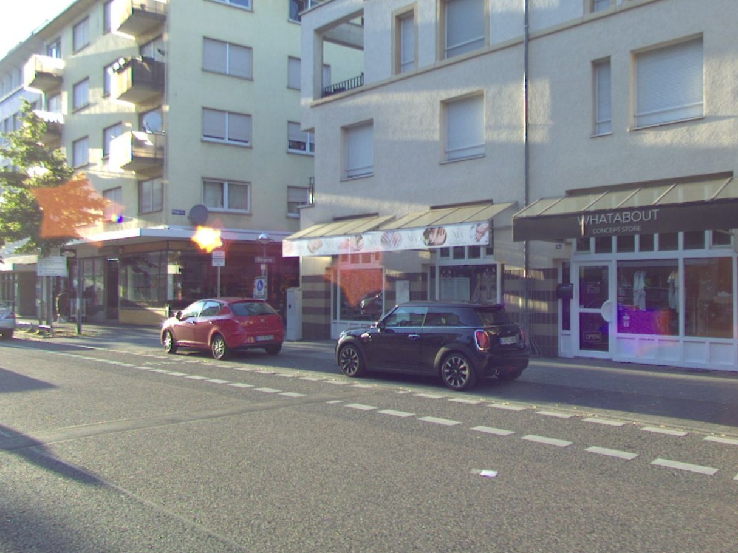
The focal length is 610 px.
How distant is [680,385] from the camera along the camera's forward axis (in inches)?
384

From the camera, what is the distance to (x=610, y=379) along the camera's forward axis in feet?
34.8

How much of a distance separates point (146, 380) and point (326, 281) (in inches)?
352

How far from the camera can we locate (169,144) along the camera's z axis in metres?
26.7

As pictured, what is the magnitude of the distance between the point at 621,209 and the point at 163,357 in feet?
38.1

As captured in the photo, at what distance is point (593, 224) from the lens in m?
11.5

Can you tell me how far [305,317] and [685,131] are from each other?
12449mm

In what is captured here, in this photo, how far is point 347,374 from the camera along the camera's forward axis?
1140 centimetres

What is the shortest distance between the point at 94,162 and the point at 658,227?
29410 mm

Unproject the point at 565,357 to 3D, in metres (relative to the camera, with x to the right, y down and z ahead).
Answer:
(4.49, 1.79, 13.49)

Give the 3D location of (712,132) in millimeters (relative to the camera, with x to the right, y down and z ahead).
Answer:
(6578, -2686, 11122)

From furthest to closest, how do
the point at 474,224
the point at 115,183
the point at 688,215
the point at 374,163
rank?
the point at 115,183, the point at 374,163, the point at 474,224, the point at 688,215

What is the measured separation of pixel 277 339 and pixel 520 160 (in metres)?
7.17

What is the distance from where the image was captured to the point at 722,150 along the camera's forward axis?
1101 centimetres

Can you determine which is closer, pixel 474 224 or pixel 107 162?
pixel 474 224

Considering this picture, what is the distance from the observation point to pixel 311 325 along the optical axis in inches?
772

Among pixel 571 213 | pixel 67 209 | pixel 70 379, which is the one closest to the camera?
pixel 70 379

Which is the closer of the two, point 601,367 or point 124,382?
point 124,382

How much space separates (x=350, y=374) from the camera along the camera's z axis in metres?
11.3

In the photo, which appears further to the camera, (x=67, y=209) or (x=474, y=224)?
(x=67, y=209)

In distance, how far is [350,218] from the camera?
61.3 ft

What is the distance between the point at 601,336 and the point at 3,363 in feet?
42.2

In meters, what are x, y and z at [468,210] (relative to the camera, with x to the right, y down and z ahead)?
(2.53, -1.63, 15.27)
